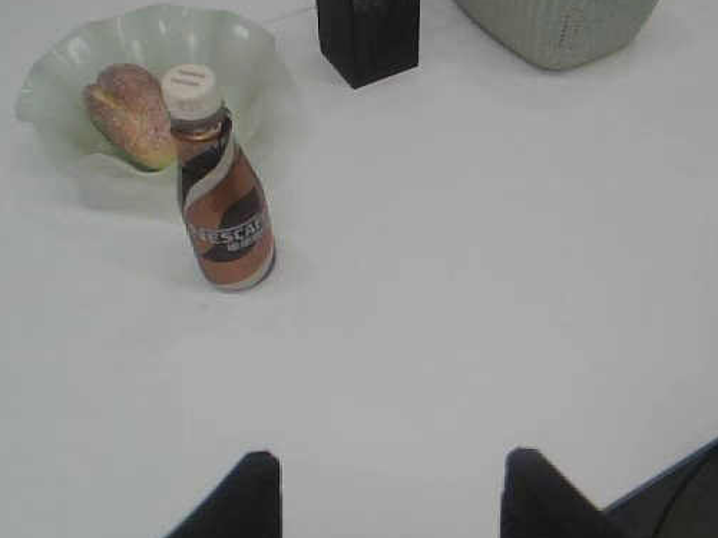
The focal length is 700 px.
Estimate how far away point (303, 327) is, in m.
0.498
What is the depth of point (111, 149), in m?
0.595
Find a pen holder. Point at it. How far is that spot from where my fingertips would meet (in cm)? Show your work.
Where the fingertips would meet: at (391, 501), depth ~ 12.0 cm
Pen holder: at (369, 30), depth ~ 62.2 cm
Forward = object depth - fingertip depth = 62.2 - 12.0 = 50.2 cm
Right of the fingertips ~ -1.0 cm
Down from the fingertips ~ -28.1 cm
Distance = sqrt(forward**2 + right**2 + down**2) = sqrt(50.2**2 + (-1.0)**2 + (-28.1)**2) = 57.5 cm
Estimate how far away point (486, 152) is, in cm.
60.3
